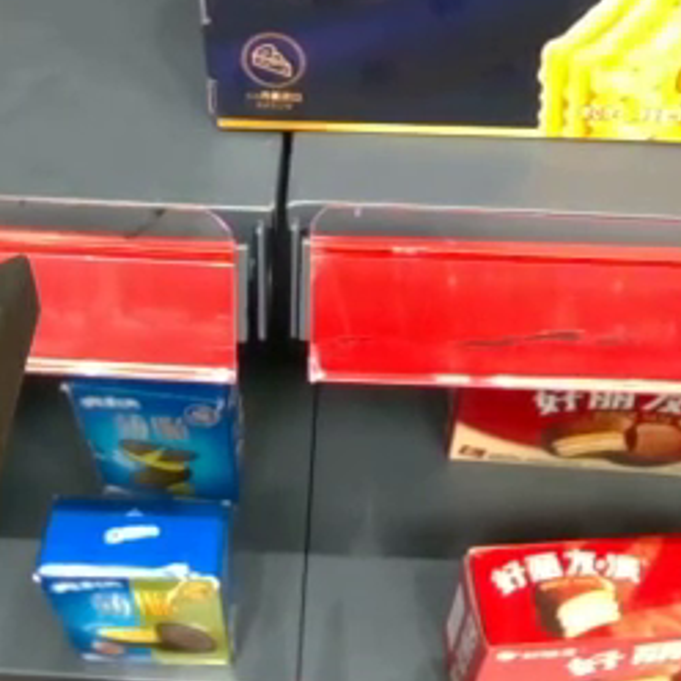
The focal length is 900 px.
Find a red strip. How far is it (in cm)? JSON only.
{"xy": [432, 308], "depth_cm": 23.4}
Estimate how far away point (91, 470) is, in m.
0.621
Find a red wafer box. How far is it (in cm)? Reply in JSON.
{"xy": [621, 621], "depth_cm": 47.0}
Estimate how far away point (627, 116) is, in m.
0.243
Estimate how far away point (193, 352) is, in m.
0.245
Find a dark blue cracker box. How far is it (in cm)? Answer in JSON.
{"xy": [135, 553], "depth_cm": 46.5}
